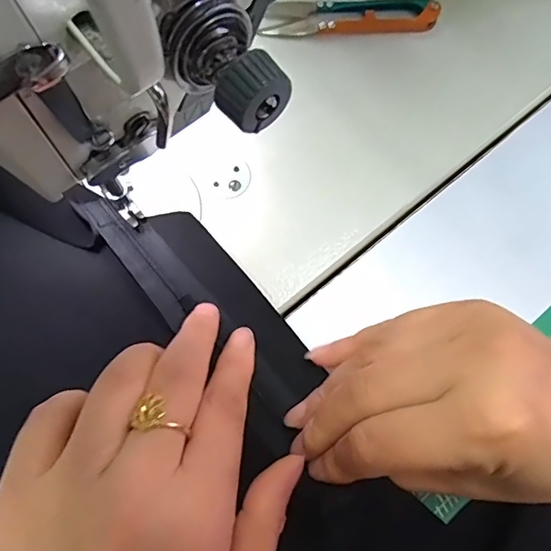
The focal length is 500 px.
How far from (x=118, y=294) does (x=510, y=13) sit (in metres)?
0.27

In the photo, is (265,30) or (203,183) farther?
(265,30)

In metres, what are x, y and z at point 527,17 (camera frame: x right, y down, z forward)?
(0.147, -0.150, 0.292)

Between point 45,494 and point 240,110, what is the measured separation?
0.13 m

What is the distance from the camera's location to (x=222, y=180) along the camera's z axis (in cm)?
25.7

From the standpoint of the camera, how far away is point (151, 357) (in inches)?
7.23

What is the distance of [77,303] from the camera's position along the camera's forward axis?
0.24 m

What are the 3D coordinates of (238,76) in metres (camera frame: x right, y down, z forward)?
(-0.009, -0.049, 0.124)

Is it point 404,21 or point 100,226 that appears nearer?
point 100,226

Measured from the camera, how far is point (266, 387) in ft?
0.73

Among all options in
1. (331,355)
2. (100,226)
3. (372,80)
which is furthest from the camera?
(372,80)

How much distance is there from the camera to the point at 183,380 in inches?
6.98

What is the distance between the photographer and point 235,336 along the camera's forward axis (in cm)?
22.1

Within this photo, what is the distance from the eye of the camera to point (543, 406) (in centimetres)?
15.5

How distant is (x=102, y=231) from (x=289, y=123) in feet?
0.38

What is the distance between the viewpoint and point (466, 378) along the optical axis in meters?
0.16

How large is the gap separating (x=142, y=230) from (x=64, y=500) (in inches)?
5.14

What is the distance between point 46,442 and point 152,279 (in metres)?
0.09

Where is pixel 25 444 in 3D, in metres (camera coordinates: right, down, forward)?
(-0.084, 0.057, 0.167)

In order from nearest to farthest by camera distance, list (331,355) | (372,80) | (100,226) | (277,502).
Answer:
(277,502)
(331,355)
(100,226)
(372,80)

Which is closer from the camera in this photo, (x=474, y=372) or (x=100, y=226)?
(x=474, y=372)

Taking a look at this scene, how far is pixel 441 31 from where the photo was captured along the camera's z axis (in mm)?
287
